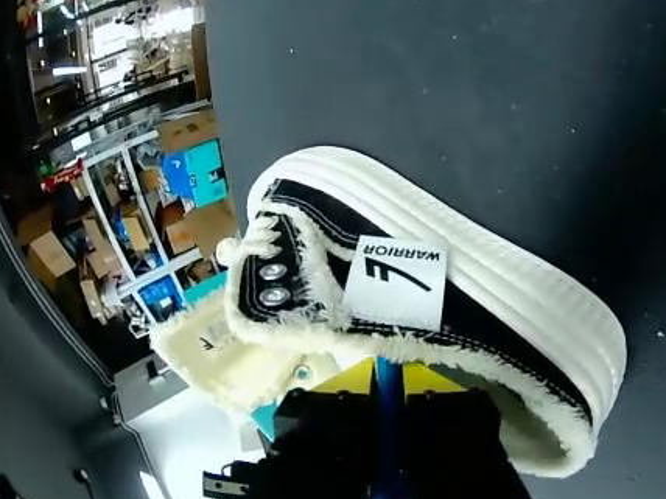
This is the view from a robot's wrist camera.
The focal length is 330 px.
Suppose a sheet of paper hides the photo's left half. Would most of the shoe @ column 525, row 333 be hidden?
Answer:
no
Would a gripper nudging the shoe straight to the image's closest side edge push it right or left?
Answer:
right
